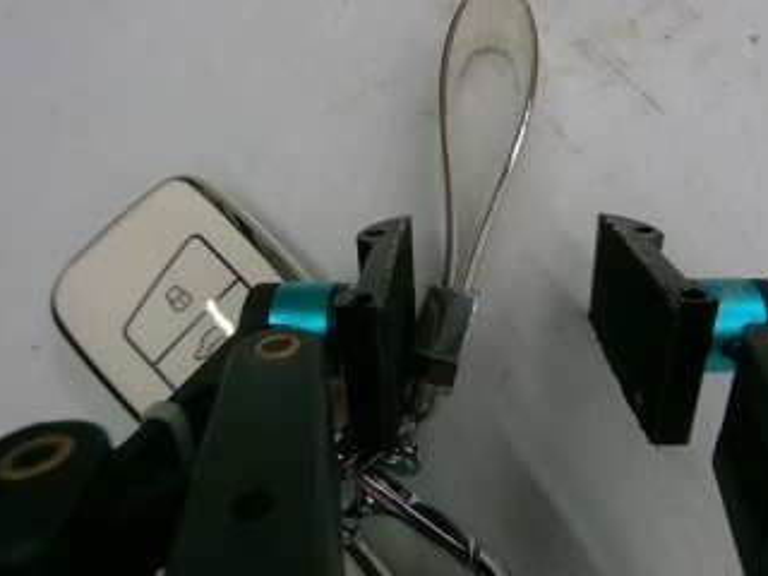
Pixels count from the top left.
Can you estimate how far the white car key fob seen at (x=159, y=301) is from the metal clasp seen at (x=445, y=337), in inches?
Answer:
2.4
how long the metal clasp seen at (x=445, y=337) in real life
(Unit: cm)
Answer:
1.7
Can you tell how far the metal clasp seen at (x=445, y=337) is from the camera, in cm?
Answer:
9.2
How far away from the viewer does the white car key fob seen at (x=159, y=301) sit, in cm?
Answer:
10.7
